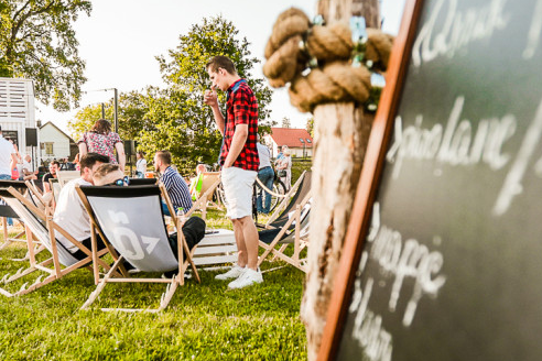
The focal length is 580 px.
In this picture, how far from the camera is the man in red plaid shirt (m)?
4.4
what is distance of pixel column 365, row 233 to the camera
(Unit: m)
1.4
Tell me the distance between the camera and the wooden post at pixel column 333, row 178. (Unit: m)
1.6
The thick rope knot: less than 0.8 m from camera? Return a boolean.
false
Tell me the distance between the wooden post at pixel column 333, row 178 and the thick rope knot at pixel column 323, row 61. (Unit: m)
0.3
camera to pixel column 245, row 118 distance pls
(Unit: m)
4.2
